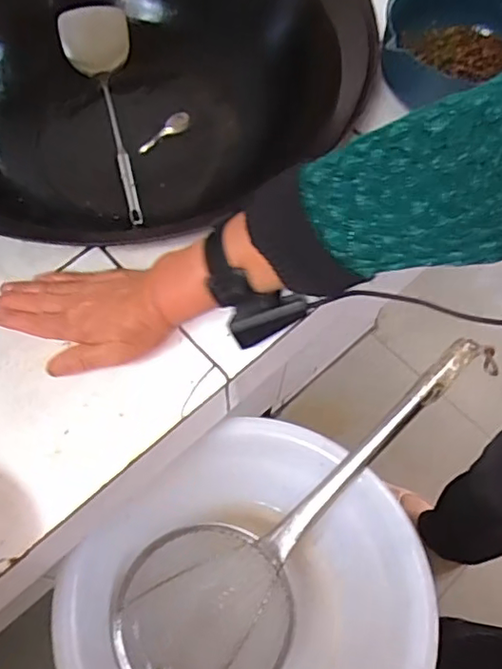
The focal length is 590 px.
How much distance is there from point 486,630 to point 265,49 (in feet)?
3.187

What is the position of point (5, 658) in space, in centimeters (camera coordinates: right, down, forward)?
(-44.3, 58.2, 104.0)

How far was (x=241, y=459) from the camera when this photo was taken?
63.3 centimetres

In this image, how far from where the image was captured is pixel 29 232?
22.49 inches

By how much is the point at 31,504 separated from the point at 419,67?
56.0 cm

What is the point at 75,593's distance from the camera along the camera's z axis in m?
0.540

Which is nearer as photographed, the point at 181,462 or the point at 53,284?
the point at 53,284

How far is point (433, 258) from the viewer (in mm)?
371

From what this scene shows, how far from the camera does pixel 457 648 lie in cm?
92.3

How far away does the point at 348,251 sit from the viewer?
392 millimetres

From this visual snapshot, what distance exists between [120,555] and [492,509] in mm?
508

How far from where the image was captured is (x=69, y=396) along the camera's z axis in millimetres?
511

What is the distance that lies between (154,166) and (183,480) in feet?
1.411

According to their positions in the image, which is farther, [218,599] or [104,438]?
[218,599]

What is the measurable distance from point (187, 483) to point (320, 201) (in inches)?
14.32

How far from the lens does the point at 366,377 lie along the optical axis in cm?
132.0

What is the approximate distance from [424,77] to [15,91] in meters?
0.540

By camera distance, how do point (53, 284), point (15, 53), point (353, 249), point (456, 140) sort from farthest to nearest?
1. point (15, 53)
2. point (53, 284)
3. point (353, 249)
4. point (456, 140)

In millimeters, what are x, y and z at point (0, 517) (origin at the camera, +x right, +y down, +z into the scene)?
(-200, 146, 463)

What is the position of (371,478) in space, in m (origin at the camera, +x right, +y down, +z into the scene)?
(0.119, 0.144, 0.588)

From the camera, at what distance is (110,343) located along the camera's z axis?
0.484 m

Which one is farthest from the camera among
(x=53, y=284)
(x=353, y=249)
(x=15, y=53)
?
(x=15, y=53)

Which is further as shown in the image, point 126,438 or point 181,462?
point 181,462
